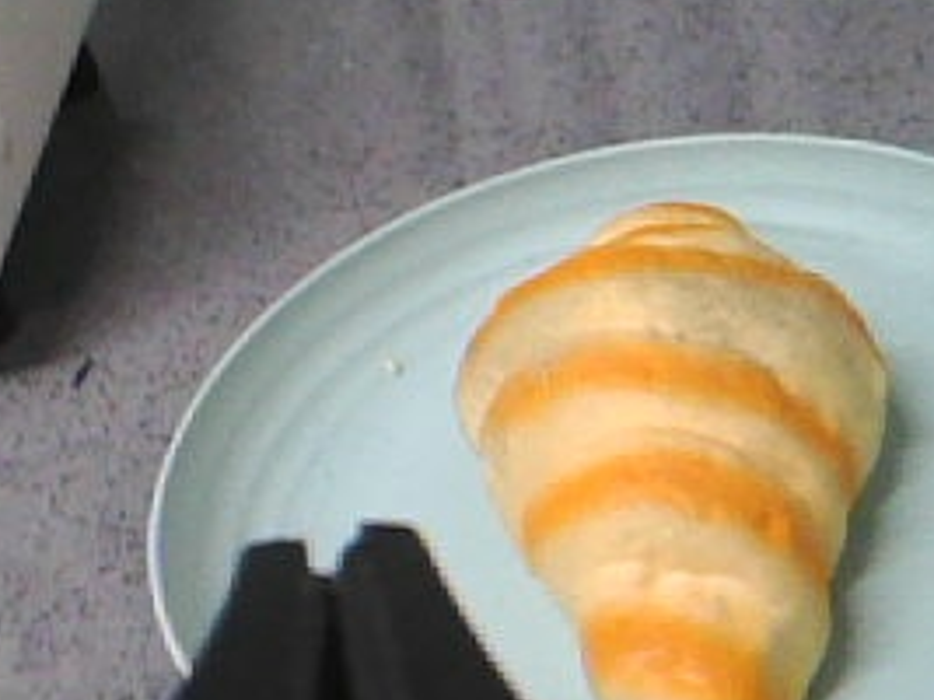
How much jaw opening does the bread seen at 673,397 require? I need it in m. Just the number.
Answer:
0.072
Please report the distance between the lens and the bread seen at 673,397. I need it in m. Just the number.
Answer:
0.313
